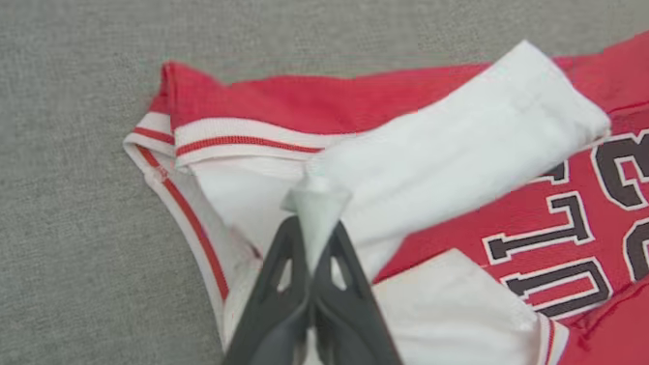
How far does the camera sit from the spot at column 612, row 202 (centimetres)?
about 25.4 centimetres
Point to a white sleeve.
column 448, row 156
